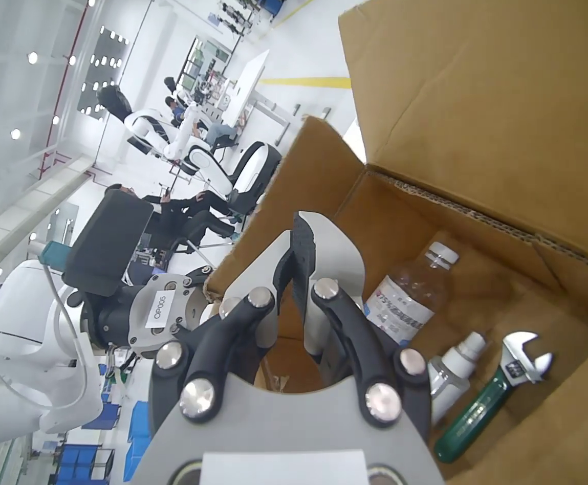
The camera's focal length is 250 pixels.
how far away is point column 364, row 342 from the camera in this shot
7 cm

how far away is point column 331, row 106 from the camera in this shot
196 cm

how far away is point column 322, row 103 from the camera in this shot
209 cm

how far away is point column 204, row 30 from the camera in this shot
497 cm

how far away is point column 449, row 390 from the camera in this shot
23 cm

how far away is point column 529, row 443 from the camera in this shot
18 cm

